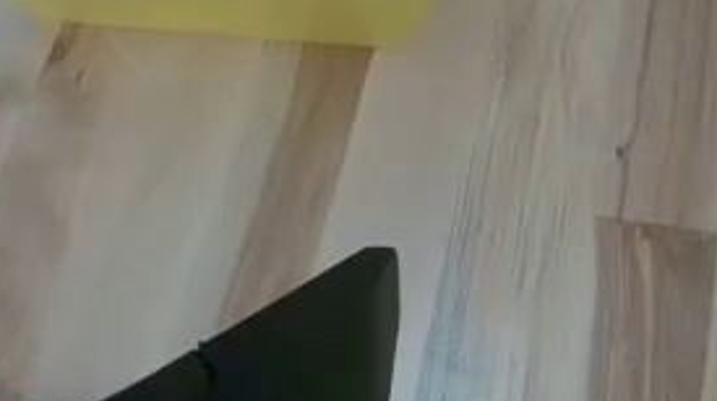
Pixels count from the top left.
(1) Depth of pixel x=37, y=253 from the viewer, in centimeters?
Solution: 33 cm.
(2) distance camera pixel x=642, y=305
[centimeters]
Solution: 26 cm.
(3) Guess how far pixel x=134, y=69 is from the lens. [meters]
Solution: 0.34 m.
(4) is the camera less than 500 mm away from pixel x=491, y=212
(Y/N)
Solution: Y.
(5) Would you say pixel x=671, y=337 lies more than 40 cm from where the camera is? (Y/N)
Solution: N.
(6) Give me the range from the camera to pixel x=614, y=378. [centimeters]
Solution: 25 cm.
